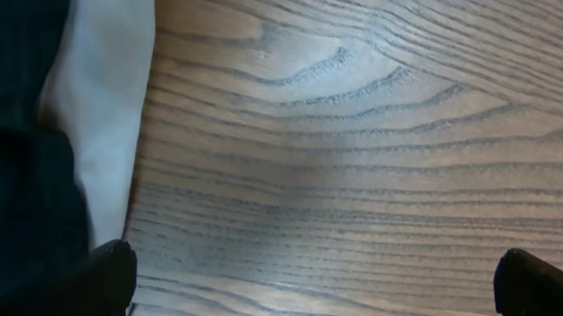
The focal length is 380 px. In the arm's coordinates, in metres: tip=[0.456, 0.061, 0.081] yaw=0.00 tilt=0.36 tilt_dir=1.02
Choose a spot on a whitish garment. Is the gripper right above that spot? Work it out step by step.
Whitish garment: at (94, 91)
Going straight down, the gripper lands at: (280, 171)
Gap right in the image ≈ -0.070 m
Gap up in the image ≈ 0.039 m
Image right, in the arm's axes = (cos(yaw), sin(yaw)) = (cos(0.00), sin(0.00)) = (1.000, 0.000)
Image up, in the arm's axes = (-sin(yaw), cos(yaw)) = (0.000, 1.000)
Move = gap right * image right + gap up * image up = -0.070 * (1.000, 0.000) + 0.039 * (0.000, 1.000) = (-0.070, 0.039) m
Target = tip + move = (0.456, 0.061) + (-0.070, 0.039) = (0.386, 0.100) m
Distance to move = sqrt((-0.070)^2 + 0.039^2) = 0.080 m
Lined up (within 0.02 m)? 0.080 >= 0.02, so no
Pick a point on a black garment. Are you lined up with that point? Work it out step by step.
Black garment: at (13, 203)
Going straight down, the gripper lands at: (280, 171)
Gap right in the image ≈ -0.097 m
Gap up in the image ≈ 0.000 m
Image right, in the arm's axes = (cos(yaw), sin(yaw)) = (cos(0.00), sin(0.00)) = (1.000, 0.000)
Image up, in the arm's axes = (-sin(yaw), cos(yaw)) = (0.000, 1.000)
Move = gap right * image right + gap up * image up = -0.097 * (1.000, 0.000) + 0.000 * (0.000, 1.000) = (-0.097, 0.000) m
Target = tip + move = (0.456, 0.061) + (-0.097, 0.000) = (0.359, 0.061) m
Distance to move = sqrt((-0.097)^2 + 0.000^2) = 0.097 m
Lined up (within 0.02 m)? 0.097 >= 0.02, so no
